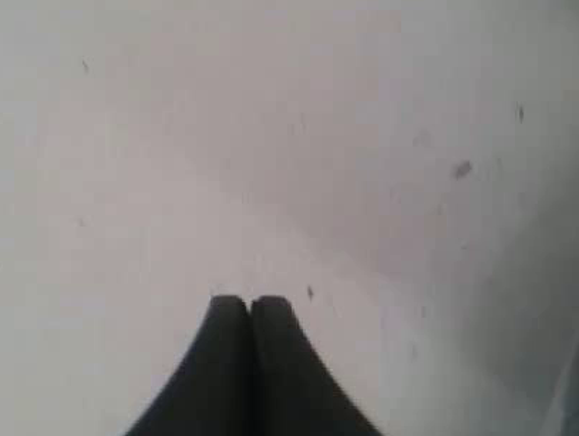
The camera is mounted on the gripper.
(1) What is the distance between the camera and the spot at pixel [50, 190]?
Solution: 0.221 m
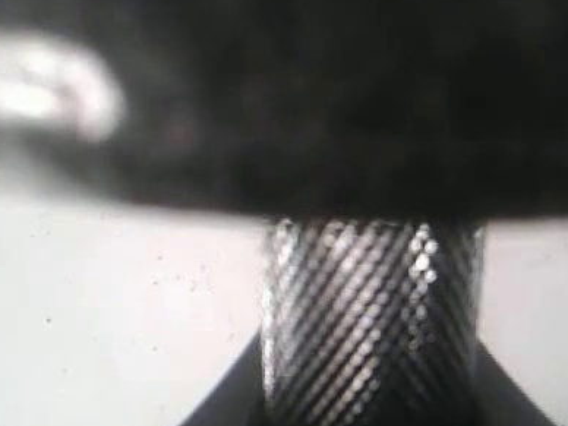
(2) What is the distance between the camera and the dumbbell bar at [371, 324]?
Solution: 0.079 m
